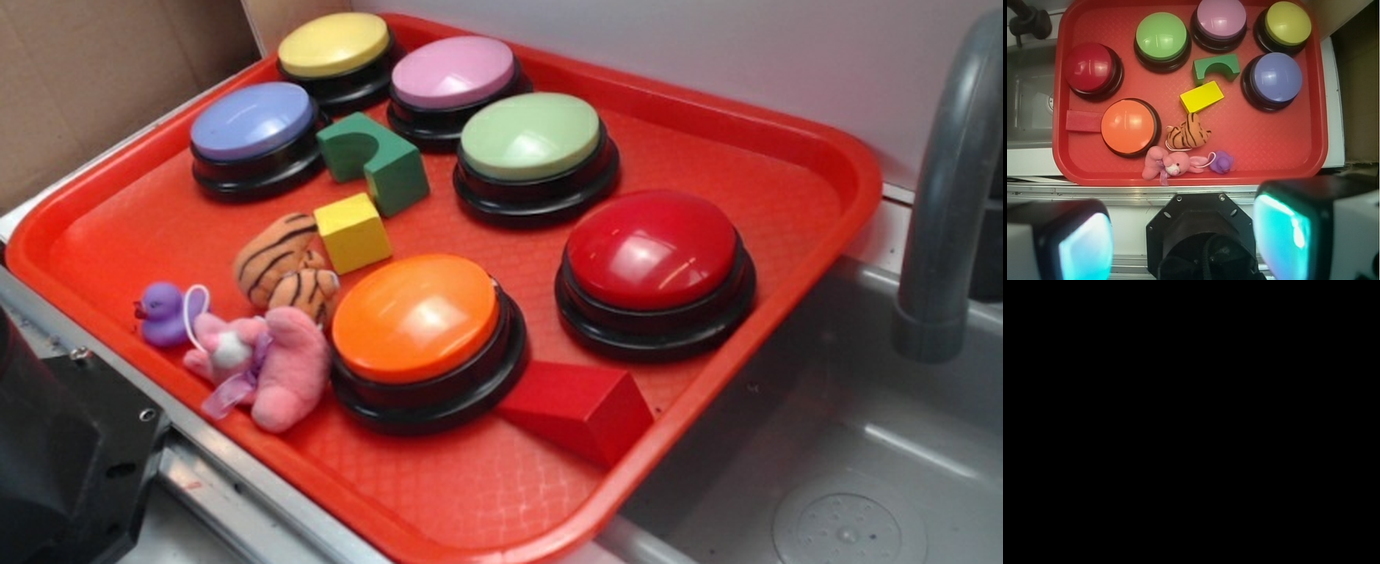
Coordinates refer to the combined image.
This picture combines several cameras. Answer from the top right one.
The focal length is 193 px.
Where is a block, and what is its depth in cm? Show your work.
Pixel: (1202, 96)
Opposite edges: (1196, 87), (1206, 107)
Apparent size = √((1206 - 1196)² + (107 - 87)²) = 22 px
Physical size ≈ 3.1 cm
Depth = focal length × physical size / apparent size = 193 × 3.1 / 22 = 27.2 cm
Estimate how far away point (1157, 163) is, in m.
0.26
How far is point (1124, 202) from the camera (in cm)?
27.9
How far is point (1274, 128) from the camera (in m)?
0.29
